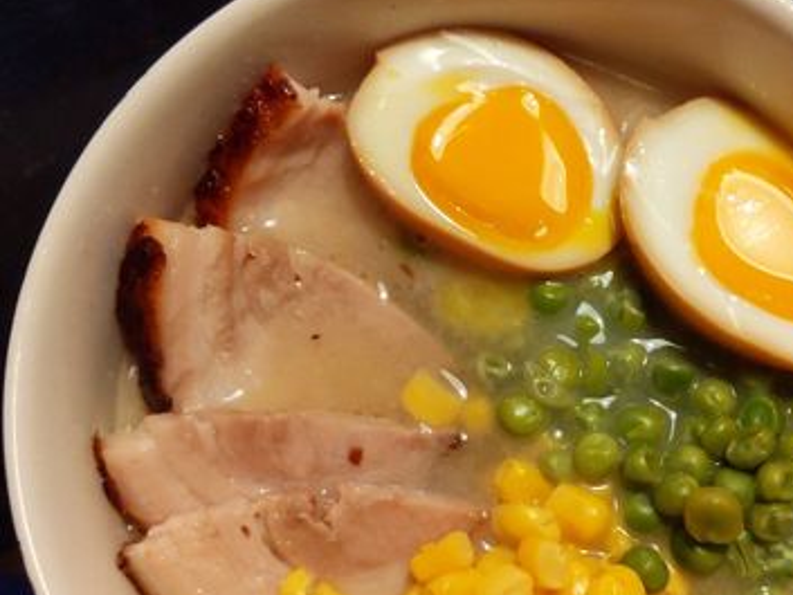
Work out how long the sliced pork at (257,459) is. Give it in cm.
6.6 cm.
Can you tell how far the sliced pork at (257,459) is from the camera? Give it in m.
0.393 m.
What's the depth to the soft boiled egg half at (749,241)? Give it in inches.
15.5 in.
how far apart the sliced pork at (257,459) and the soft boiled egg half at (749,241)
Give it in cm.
10.0 cm.
